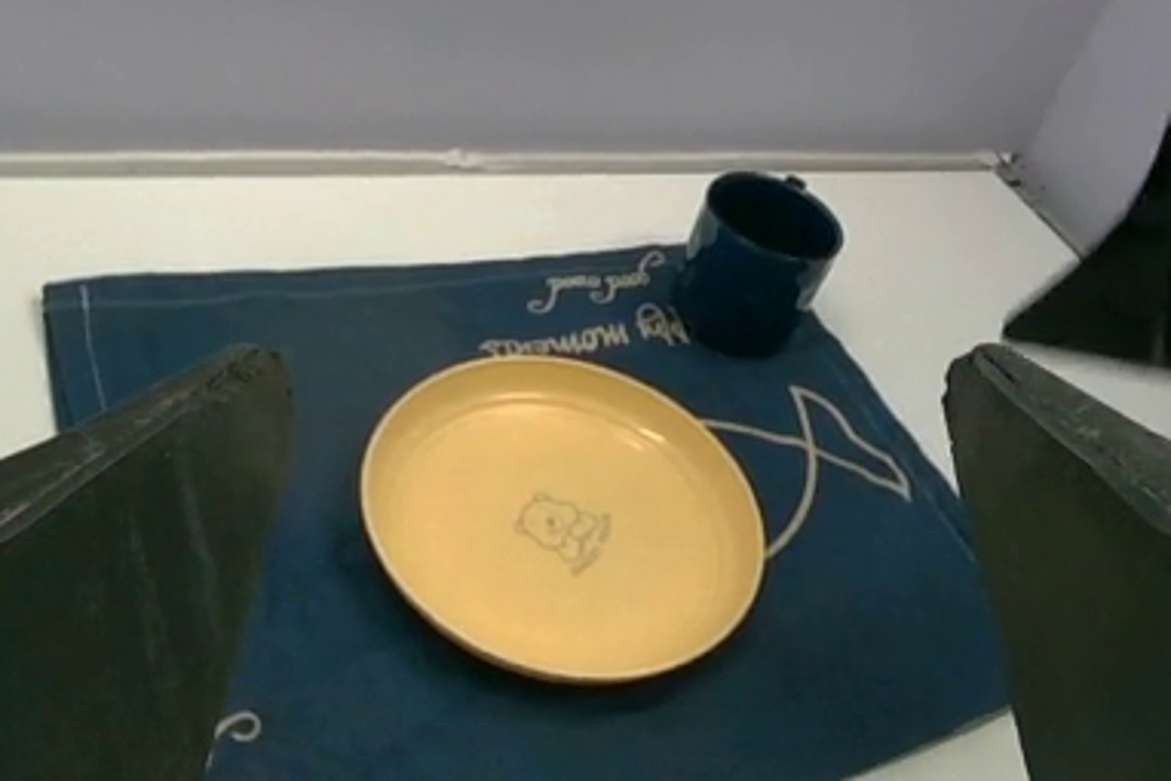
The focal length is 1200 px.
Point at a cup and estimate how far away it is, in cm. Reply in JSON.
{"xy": [755, 261], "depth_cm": 71.2}
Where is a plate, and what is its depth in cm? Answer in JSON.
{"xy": [559, 522], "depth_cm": 59.4}
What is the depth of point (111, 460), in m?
0.104
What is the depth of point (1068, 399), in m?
0.118
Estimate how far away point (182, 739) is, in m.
0.118
